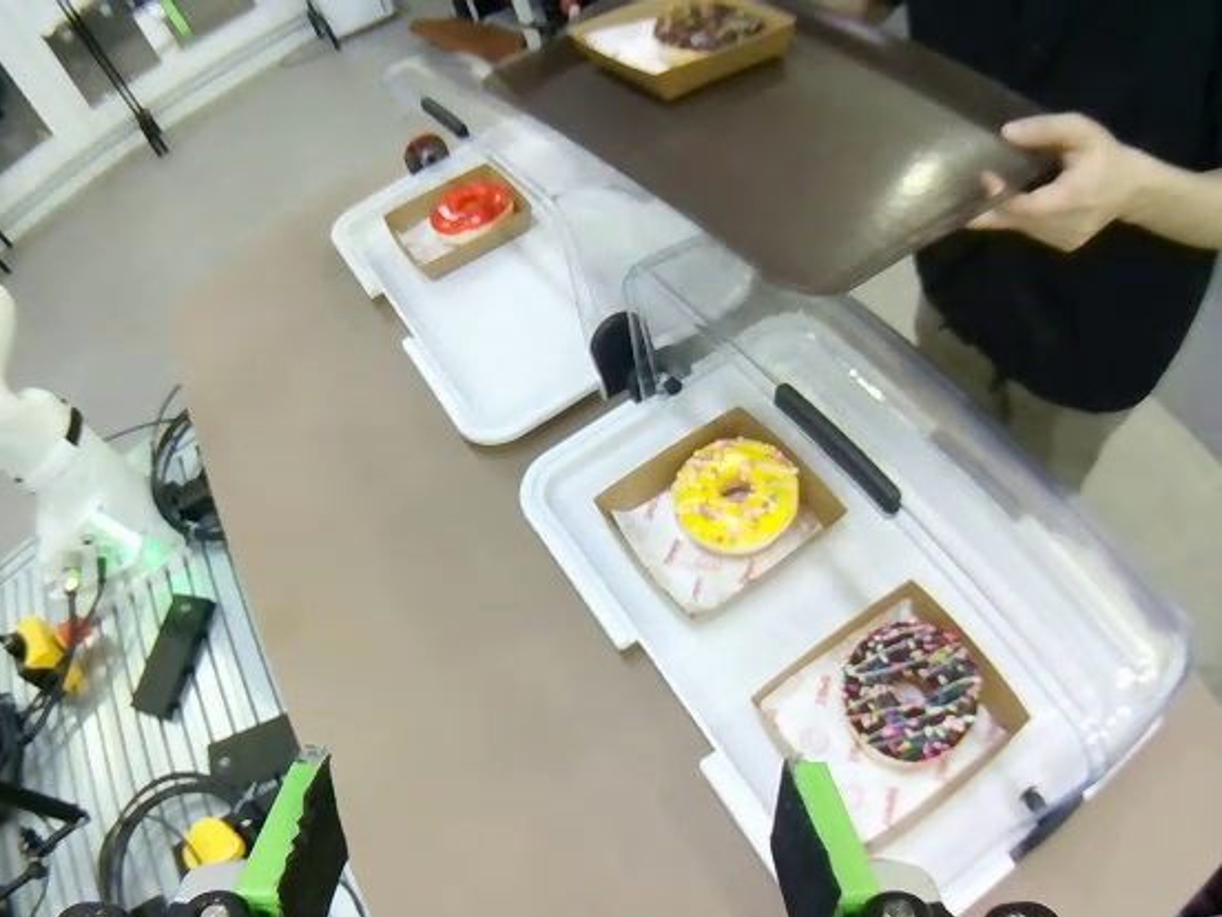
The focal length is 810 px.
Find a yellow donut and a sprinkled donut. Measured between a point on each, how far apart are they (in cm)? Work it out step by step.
Yellow donut: at (738, 488), depth ≈ 57.8 cm
Sprinkled donut: at (908, 676), depth ≈ 46.7 cm
Difference across the image ≈ 15.3 cm
Depth difference = 57.8 - 46.7 = 11.1 cm
Straight-line distance = √(difference across the image² + depth difference²) = √(15.3² + 11.1²) = 18.9 cm
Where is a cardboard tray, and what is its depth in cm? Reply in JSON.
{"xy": [694, 71], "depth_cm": 50.2}
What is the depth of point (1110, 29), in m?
0.36
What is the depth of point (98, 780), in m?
0.83
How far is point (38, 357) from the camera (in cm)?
266.5
